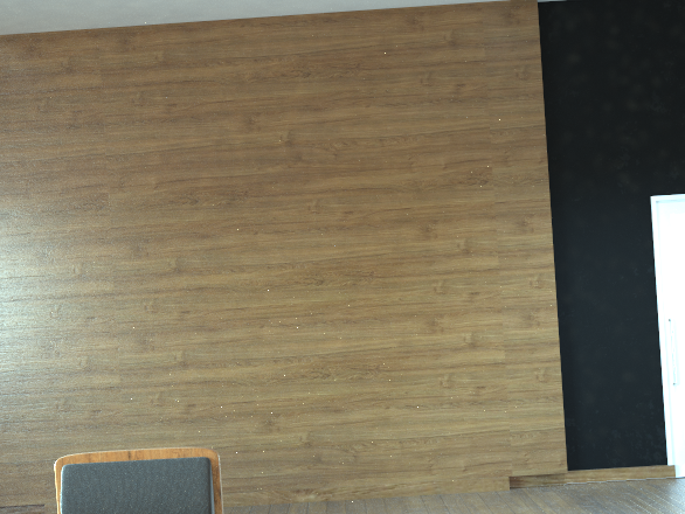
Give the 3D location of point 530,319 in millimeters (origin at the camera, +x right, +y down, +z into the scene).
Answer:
(1422, 477, 7881)

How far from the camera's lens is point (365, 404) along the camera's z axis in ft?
25.7

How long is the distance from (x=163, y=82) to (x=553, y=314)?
3464 millimetres

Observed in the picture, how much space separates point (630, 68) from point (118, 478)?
6.60 meters

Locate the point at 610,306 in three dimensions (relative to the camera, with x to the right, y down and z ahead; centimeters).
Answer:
(206, 38, 799)

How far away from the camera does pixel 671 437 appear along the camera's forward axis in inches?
312

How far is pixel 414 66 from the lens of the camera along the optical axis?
314 inches

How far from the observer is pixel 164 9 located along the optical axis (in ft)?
25.1

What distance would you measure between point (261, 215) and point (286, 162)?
45 cm

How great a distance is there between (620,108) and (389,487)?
3.40m

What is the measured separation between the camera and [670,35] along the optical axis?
26.6 feet

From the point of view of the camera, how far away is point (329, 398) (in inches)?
309

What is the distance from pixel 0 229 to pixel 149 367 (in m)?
1.56

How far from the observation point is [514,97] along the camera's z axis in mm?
7976

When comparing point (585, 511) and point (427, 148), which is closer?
point (585, 511)

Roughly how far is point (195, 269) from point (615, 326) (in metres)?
3.24

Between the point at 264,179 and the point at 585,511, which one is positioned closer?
the point at 585,511

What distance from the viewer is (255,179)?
26.0 ft

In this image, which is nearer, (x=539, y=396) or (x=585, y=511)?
(x=585, y=511)

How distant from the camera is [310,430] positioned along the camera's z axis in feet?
25.7

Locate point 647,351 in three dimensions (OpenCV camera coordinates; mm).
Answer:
(2332, 724, 7970)
